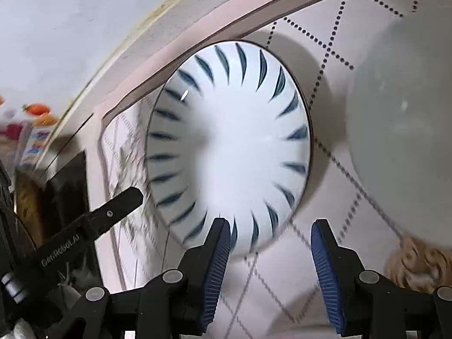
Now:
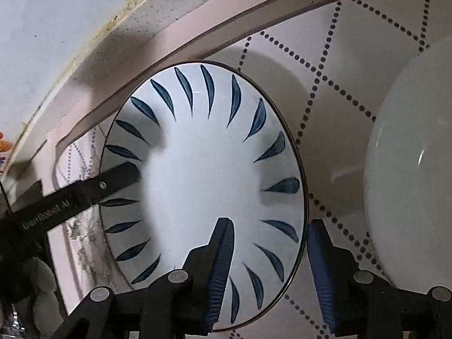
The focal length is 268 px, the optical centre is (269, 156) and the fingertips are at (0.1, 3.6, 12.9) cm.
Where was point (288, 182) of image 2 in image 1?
[300, 131]
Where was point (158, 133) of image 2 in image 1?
[199, 99]
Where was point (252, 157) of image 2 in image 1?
[275, 113]
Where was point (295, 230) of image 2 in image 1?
[304, 168]
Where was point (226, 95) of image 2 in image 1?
[255, 66]
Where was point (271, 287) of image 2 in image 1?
[285, 217]
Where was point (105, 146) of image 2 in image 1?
[153, 111]
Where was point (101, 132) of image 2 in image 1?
[148, 102]
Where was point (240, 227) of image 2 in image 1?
[262, 168]
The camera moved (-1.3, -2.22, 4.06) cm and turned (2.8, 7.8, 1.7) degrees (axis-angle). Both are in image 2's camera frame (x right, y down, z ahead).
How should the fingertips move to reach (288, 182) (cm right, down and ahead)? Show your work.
Same point in image 1: (300, 131)
Lens distortion: small
With the camera's turn undone = (300, 131) rotated by (-2.8, -7.8, -1.7) degrees = (263, 144)
Shift in y = 144 - 182 = -38 px
Pixels from centre = 144 - 156 = -12 px
Depth = (focal length * move down - pixels from centre * move ahead) / shift = (268 * (-2.22) - (-12) * 4.06) / (-38) = (-594.96 - (-48.72)) / (-38) = -546.24 / (-38) = 14.4 cm
Right of the camera = (x - centre x) * depth / focal length = (288 - 269) * 14.4 / 268 = 1.0 cm
Down from the camera = (y - centre y) * depth / focal length = (182 - 156) * 14.4 / 268 = 1.4 cm
Offset = (right, down, depth) - fingertips = (1.0, 1.4, 14.4) - (0.1, 3.6, 12.9) = (0.9, -2.2, 1.5) cm
Would the fingertips close on that exact spot? no
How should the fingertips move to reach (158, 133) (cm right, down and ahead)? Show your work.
Same point in image 1: (199, 99)
Lens distortion: too large to triangulate
Depth ~ 19.0 cm
Right of the camera ~ -8.5 cm
Down from the camera ~ -1.7 cm
Offset = (right, down, depth) - fingertips = (-8.5, -1.7, 19.0) - (0.1, 3.6, 12.9) = (-8.6, -5.3, 6.1) cm
Would the fingertips close on that exact spot? no
